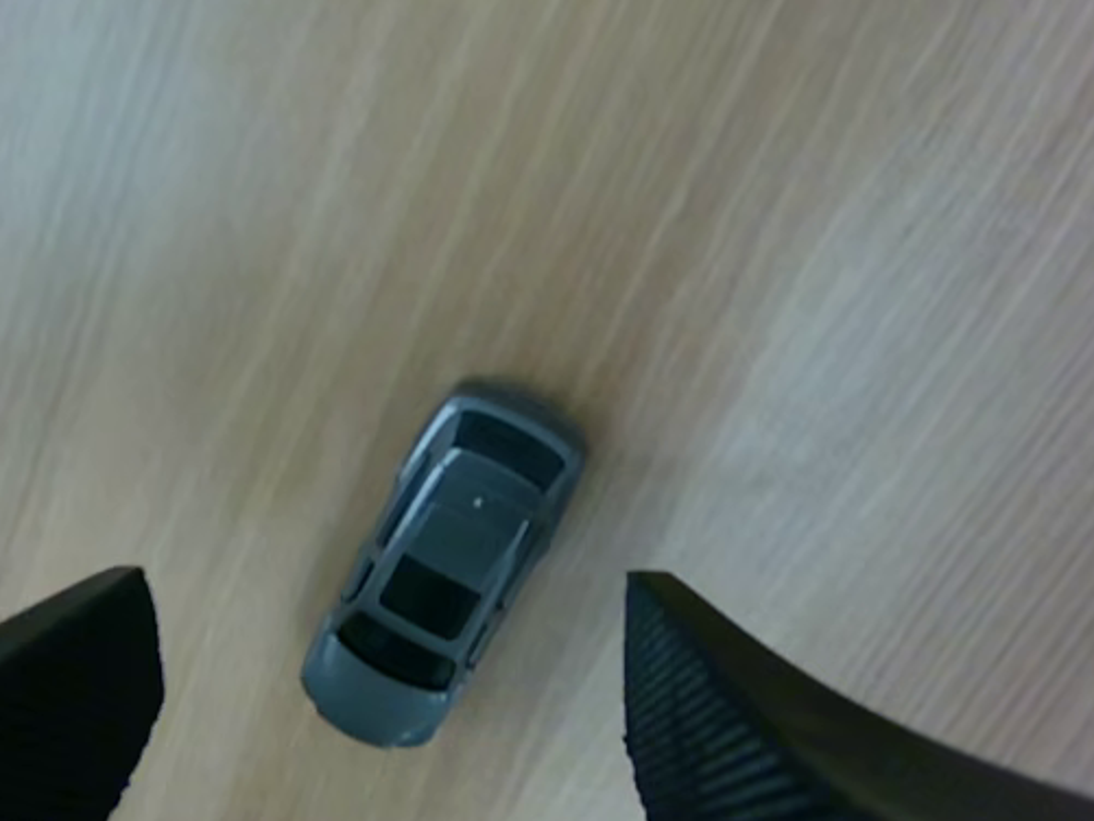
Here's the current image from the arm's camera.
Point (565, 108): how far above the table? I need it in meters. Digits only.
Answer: 0.000
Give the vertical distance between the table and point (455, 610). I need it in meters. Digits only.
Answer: 0.021
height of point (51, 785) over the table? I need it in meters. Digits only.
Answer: 0.065
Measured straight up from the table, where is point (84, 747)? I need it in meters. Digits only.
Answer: 0.058
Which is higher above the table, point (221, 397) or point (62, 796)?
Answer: point (62, 796)
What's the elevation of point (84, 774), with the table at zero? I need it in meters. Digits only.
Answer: 0.059
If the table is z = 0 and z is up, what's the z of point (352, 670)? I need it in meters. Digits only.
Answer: 0.015
